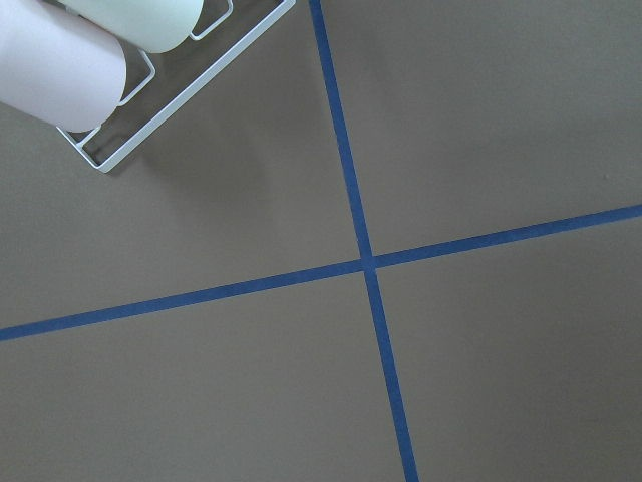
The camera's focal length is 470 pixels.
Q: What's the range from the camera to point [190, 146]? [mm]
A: 396mm
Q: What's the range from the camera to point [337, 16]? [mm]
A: 403mm
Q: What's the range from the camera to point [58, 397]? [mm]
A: 377mm
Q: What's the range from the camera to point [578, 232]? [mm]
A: 376mm
